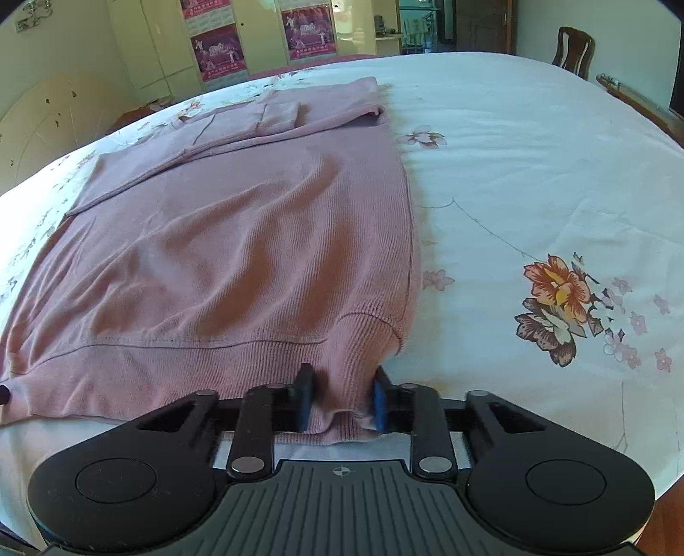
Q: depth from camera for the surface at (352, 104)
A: From the viewpoint of this photo, the surface at (352, 104) is 38.6 cm away.
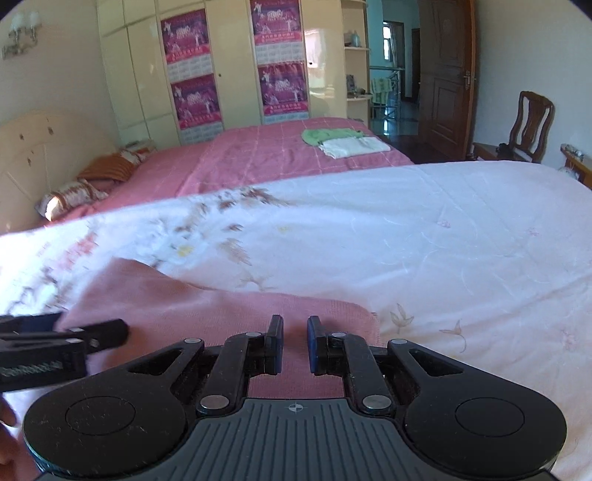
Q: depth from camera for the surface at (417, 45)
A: From the viewpoint of this photo, the surface at (417, 45) is 328.4 cm away.
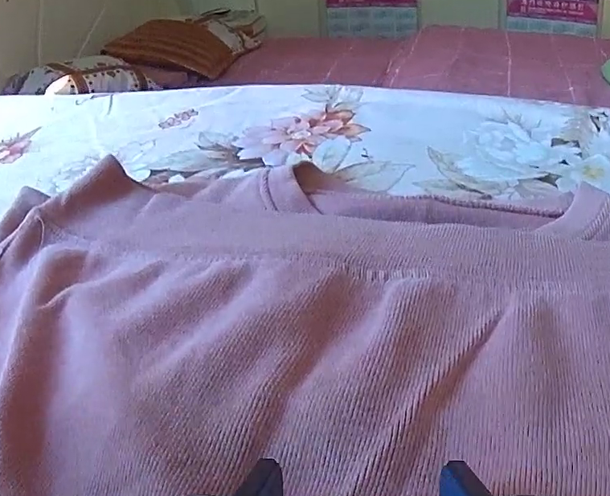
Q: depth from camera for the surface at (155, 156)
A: From the viewpoint of this photo, the surface at (155, 156) is 44.2 cm away.
